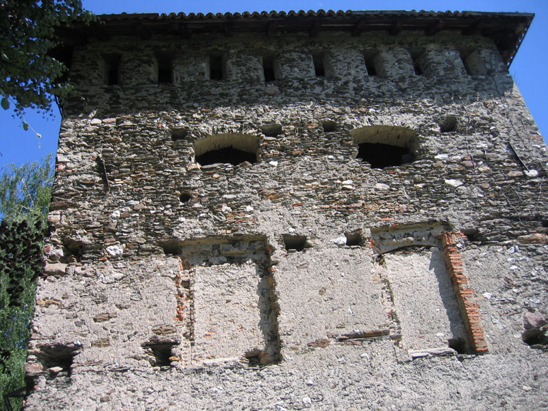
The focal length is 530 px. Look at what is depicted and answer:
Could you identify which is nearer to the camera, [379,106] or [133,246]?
[133,246]

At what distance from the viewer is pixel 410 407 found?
616 centimetres

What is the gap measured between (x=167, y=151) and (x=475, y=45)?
6248 mm

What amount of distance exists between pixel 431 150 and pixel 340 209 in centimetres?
200

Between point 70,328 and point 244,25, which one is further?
point 244,25

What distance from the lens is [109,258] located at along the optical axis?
23.7 ft

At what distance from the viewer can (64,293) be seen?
6879mm

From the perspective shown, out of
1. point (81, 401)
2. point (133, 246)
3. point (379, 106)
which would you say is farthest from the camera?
point (379, 106)

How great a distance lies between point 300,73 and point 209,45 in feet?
5.84

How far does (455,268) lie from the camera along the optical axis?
23.9 feet

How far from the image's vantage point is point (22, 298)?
10.9m

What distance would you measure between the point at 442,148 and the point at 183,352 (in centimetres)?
515

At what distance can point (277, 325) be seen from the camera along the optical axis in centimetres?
677

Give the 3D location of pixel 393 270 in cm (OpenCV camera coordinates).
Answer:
(165, 90, 736)

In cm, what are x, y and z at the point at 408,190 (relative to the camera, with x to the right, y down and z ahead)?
(203, -22, 803)

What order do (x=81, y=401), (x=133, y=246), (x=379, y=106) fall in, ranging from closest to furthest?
(x=81, y=401) < (x=133, y=246) < (x=379, y=106)

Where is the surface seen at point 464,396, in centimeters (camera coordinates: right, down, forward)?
(225, 226, 627)

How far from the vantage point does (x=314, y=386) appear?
6293mm

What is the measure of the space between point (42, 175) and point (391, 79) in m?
9.08

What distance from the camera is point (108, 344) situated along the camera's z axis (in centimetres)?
652

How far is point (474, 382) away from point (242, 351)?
2.84 m

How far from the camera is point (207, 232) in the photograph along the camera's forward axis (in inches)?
293

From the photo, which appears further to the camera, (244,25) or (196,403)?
(244,25)
